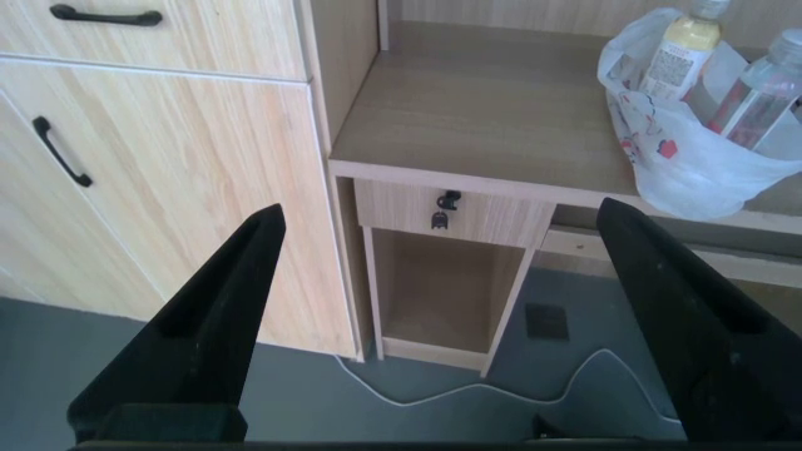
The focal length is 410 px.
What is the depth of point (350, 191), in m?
0.60
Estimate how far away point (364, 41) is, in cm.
59.9
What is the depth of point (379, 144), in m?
0.53
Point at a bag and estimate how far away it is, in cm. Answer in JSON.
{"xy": [699, 174], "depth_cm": 41.2}
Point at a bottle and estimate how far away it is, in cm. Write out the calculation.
Position in the image: (692, 36)
Edge pixels: (665, 34), (708, 58)
Span in pixels = √((708 - 665)² + (58 - 34)²) = 49 px
True span ≈ 5.6 cm
Distance from the camera = focal length × true span / span in pixels = 410 × 5.6 / 49 = 46.9 cm
